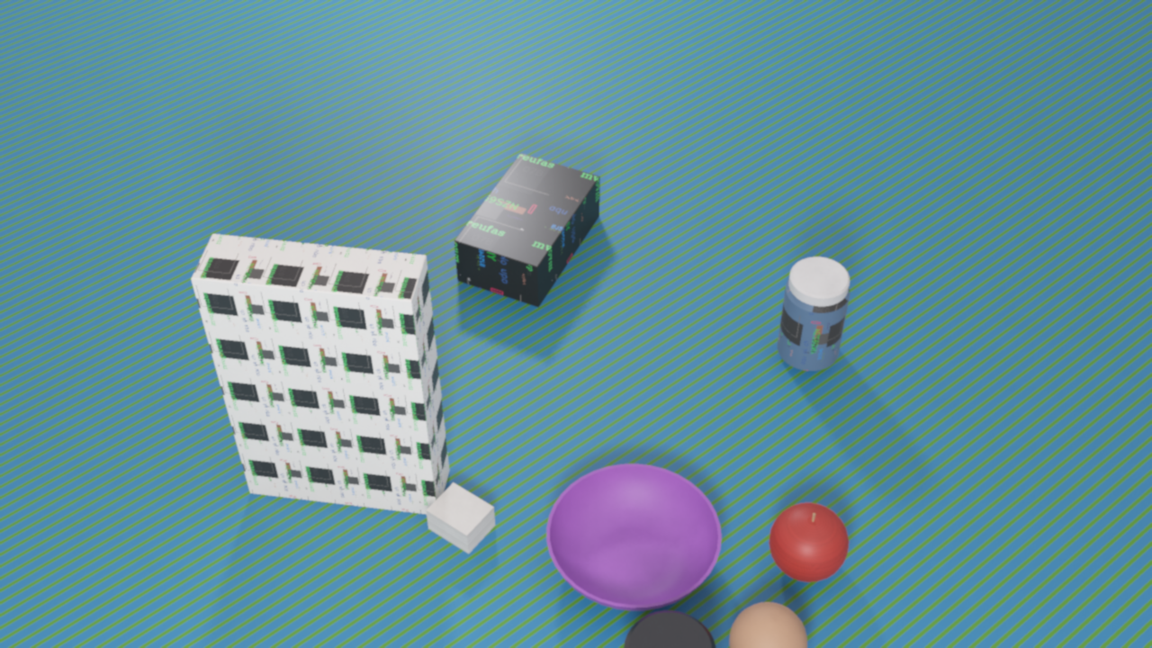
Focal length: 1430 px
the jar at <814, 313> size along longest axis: 0.12 meters.
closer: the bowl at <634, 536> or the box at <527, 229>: The bowl.
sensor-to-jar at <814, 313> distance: 1.42 meters.
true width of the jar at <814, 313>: 0.06 meters.
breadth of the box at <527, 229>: 0.11 meters.
